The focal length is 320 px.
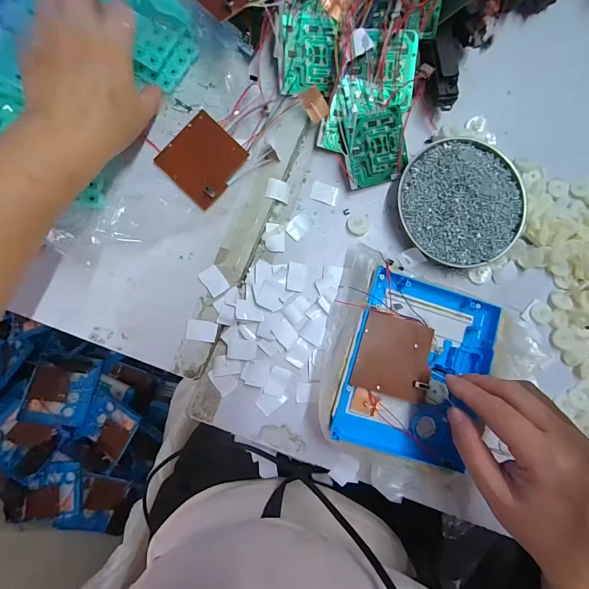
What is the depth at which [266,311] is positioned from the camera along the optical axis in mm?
335

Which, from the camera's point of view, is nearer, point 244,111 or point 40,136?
point 40,136

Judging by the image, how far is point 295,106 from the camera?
0.344 m

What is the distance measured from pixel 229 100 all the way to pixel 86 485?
0.952 metres

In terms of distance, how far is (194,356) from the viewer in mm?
324

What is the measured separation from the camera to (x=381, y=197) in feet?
1.158

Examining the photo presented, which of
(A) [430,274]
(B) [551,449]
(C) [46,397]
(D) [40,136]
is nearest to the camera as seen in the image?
(B) [551,449]

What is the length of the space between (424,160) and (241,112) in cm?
19.6

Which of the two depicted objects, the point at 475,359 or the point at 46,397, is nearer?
the point at 475,359

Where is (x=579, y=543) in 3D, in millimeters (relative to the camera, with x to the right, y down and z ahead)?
(181, 159, 195)

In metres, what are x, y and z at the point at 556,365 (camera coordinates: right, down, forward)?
(0.292, 0.079, 0.344)

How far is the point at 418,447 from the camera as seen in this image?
293 millimetres

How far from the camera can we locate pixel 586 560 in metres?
0.196

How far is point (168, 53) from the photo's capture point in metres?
0.335

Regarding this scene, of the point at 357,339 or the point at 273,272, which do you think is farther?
the point at 273,272

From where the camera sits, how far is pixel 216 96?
1.140 ft

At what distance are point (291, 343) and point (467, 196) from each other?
0.238 metres

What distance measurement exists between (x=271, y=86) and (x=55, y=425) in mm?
885

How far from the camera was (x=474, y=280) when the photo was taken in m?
0.348

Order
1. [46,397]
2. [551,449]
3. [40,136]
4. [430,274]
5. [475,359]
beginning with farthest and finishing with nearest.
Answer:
[46,397] → [430,274] → [475,359] → [40,136] → [551,449]

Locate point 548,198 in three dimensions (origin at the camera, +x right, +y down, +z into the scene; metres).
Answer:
(0.284, -0.106, 0.347)

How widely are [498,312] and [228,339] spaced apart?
0.887ft

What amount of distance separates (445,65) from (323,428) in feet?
1.259
